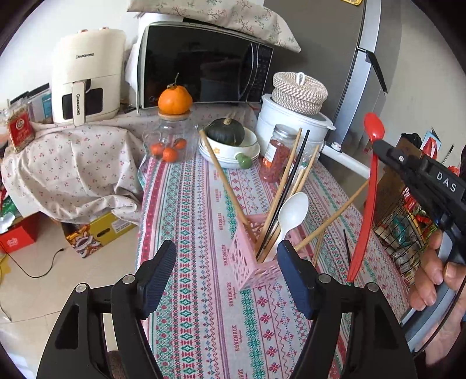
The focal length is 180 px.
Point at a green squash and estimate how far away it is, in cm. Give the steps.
Pixel: (227, 134)
Edge pixels: (207, 125), (244, 136)
Apparent size = √((244 − 207)² + (136 − 125)²) = 39 px
Real size ≈ 10.3 cm
Distance = focal length × real size / apparent size = 180 × 10.3 / 39 = 47.5 cm
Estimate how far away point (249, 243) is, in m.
0.21
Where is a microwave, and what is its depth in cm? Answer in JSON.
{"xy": [203, 64], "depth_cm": 42.3}
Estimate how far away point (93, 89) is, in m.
0.32
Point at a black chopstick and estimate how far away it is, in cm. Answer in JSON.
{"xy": [291, 174], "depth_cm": 23.1}
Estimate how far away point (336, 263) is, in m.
0.31
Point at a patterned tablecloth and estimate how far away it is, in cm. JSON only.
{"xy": [203, 291], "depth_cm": 24.4}
